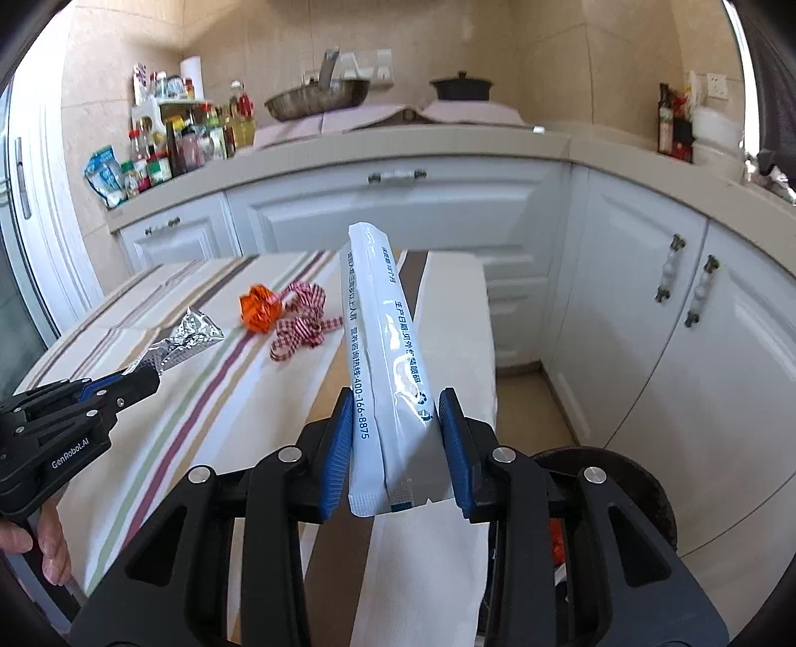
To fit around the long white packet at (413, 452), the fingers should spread 0.9 inches.
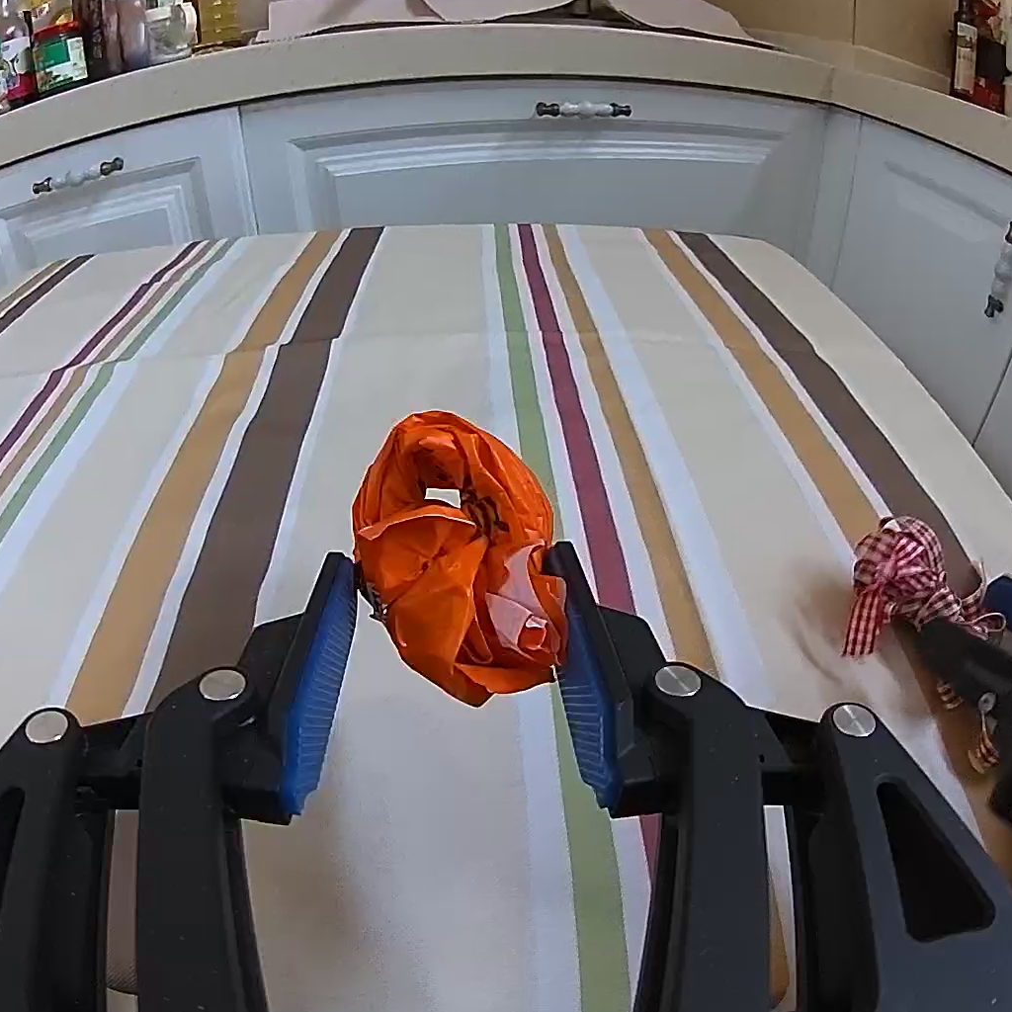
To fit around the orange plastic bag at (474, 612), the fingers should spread 1.4 inches.
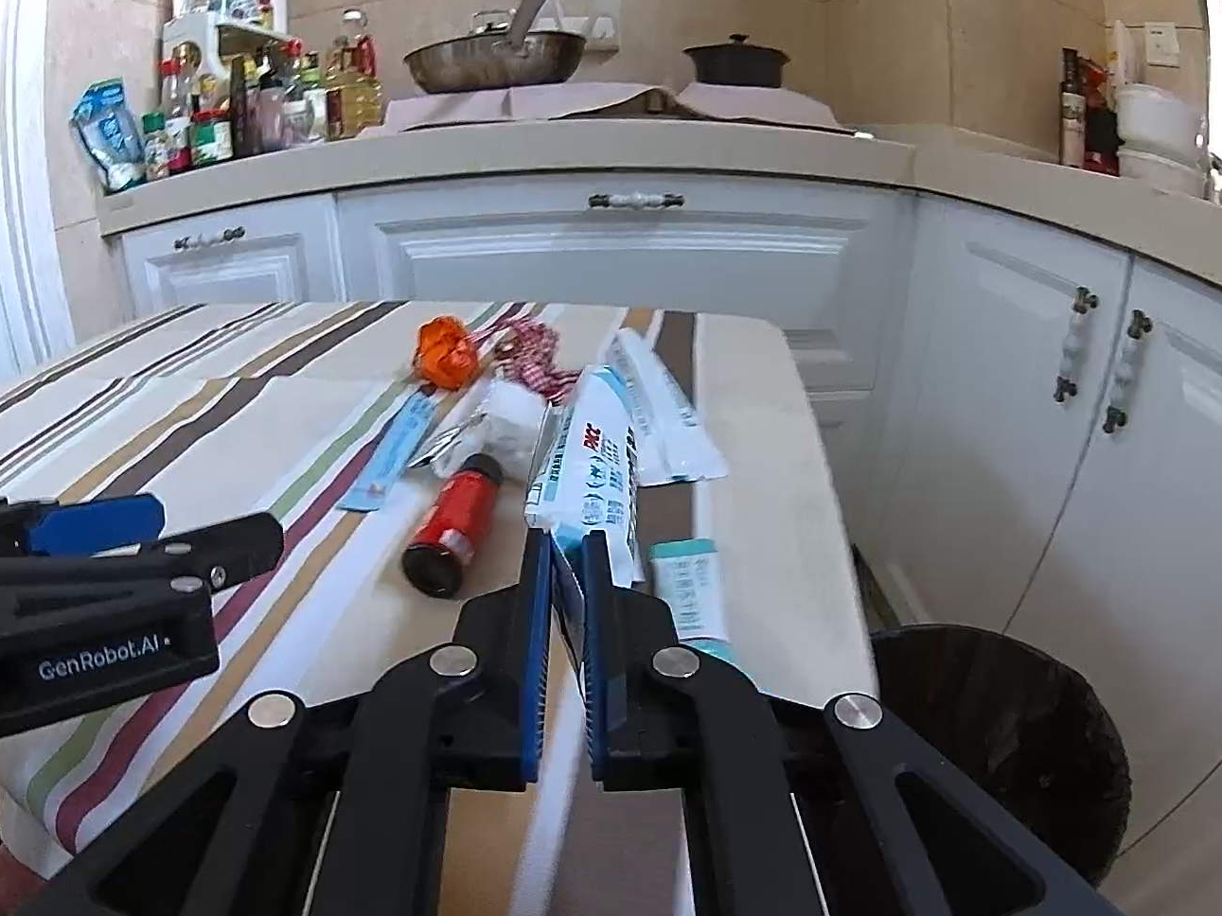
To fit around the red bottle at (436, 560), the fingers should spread 0.8 inches.
